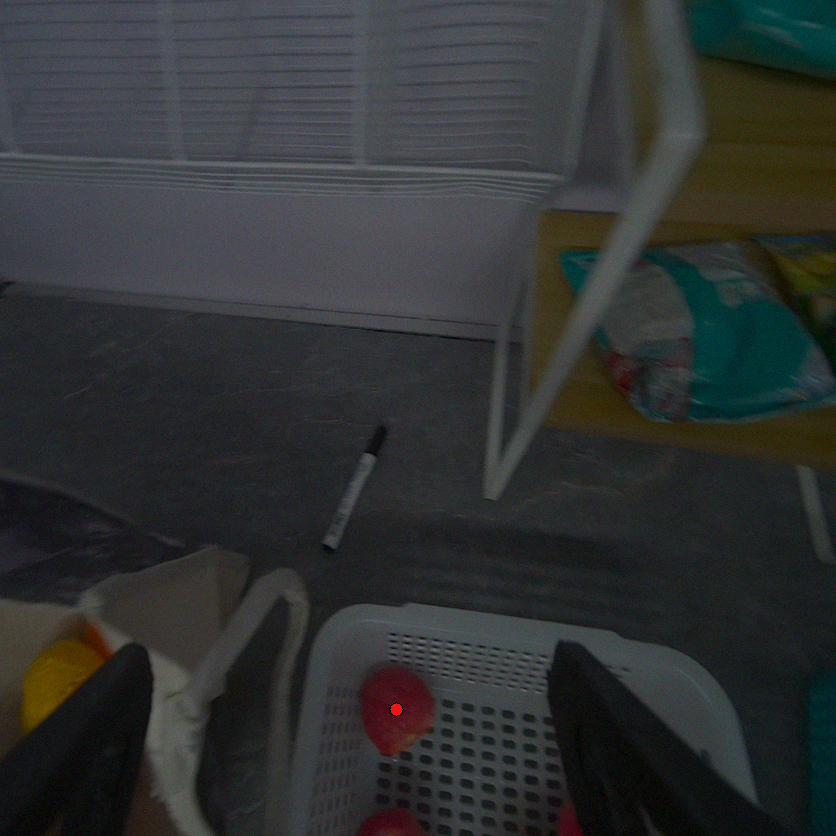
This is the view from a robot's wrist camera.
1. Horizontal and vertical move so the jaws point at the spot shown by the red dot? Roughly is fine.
0.04 meters to the right / 0.25 meters down.
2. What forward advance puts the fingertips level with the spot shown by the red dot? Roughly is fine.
0.15 meters.
